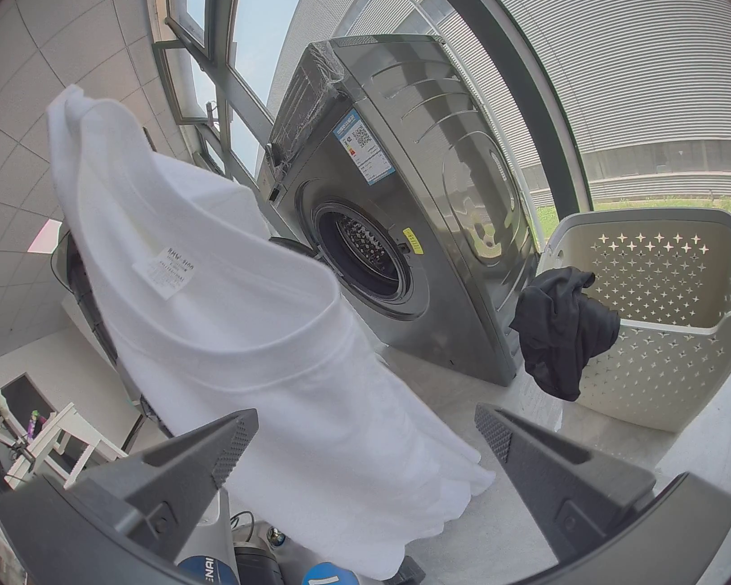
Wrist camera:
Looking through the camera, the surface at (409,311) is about 616 millimetres away.
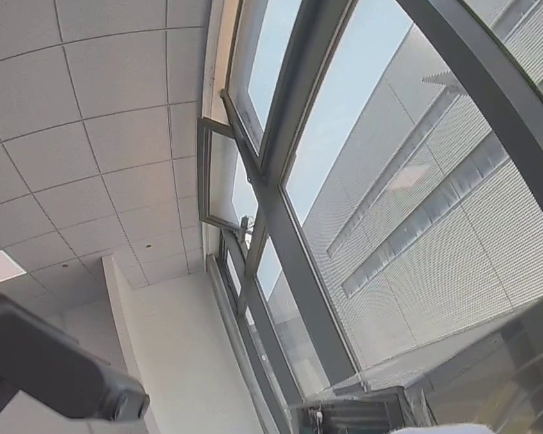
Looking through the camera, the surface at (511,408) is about 332 millimetres away.
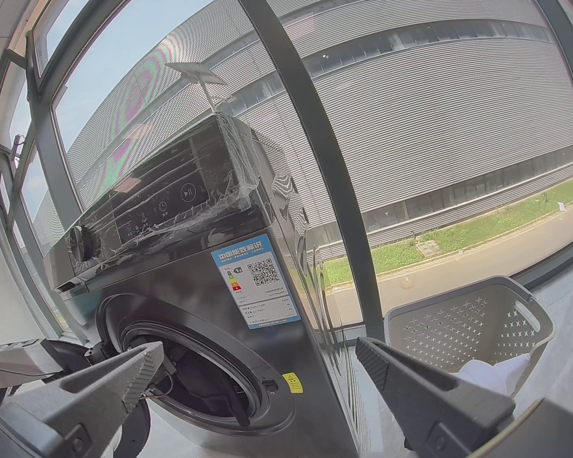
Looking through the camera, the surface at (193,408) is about 376 millimetres away.
